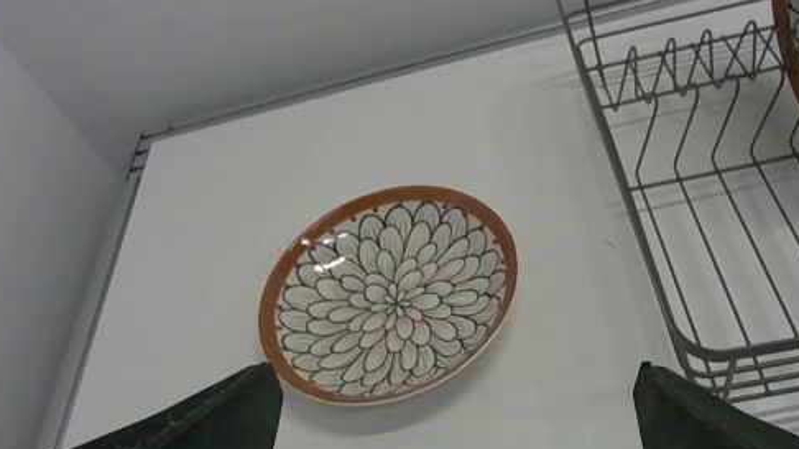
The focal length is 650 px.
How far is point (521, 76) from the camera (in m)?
0.67
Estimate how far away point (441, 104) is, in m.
0.67
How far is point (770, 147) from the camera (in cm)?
53.8
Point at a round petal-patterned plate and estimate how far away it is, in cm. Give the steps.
Position in the image: (387, 296)
Edge pixels: (267, 356), (510, 235)
Apparent size = √((510 − 267)² + (356 − 235)²) = 271 px
True size ≈ 20.3 cm
Distance = focal length × true size ÷ apparent size = 650 × 20.3 ÷ 271 = 48.7 cm
